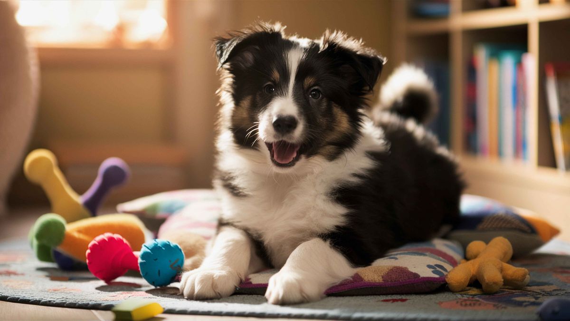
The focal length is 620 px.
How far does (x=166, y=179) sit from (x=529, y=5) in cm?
262

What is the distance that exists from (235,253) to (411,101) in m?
1.49

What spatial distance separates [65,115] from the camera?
14.8ft

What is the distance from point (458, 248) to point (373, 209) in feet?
1.70

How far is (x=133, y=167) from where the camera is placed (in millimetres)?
4410

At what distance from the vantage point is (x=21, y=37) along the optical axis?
110 inches

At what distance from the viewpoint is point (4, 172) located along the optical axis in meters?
2.76

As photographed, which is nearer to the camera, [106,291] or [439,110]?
[106,291]

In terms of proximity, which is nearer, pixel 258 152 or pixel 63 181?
pixel 258 152

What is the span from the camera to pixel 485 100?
3.87 metres

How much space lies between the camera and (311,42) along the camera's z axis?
7.11 ft

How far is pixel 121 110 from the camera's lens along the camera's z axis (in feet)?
15.0

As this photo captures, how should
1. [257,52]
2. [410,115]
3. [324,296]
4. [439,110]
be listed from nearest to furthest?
[324,296] < [257,52] < [410,115] < [439,110]

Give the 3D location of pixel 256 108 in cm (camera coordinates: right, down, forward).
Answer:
(-10, -18, 208)

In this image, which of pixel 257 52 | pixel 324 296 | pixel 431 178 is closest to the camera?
pixel 324 296

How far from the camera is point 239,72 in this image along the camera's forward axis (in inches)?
85.9

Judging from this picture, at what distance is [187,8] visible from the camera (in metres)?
4.49

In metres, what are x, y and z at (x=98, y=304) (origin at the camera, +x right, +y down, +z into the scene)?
(-0.53, 0.41, 1.74)

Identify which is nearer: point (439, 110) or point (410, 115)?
point (410, 115)

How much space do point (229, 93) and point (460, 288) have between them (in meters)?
1.05

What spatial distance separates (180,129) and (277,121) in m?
2.81

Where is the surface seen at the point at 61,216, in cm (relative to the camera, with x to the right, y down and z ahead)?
(-94, 24, 259)

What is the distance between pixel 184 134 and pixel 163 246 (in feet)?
9.01
